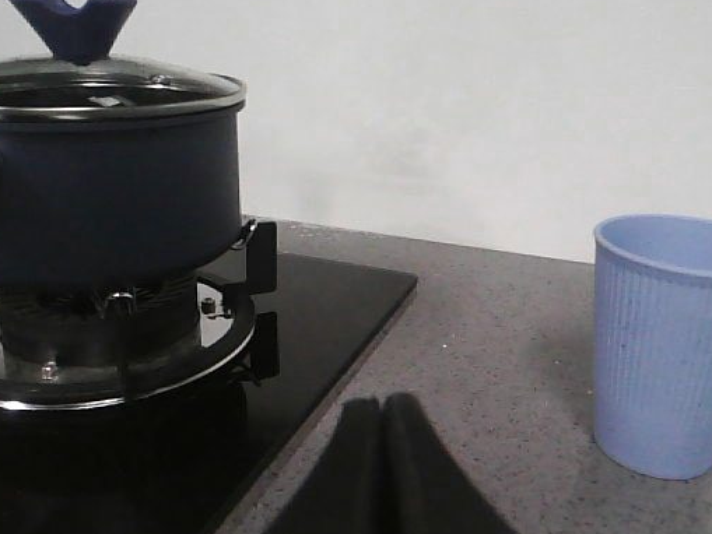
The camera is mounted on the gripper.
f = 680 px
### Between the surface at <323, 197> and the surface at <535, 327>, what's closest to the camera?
The surface at <535, 327> is nearer the lens.

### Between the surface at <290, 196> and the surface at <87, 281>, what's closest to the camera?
The surface at <87, 281> is nearer the lens.

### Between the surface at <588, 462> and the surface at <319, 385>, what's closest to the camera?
The surface at <588, 462> is nearer the lens.

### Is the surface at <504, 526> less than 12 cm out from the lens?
Yes

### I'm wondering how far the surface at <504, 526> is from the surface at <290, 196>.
60 cm or so.

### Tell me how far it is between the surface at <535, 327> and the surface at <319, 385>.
17 cm

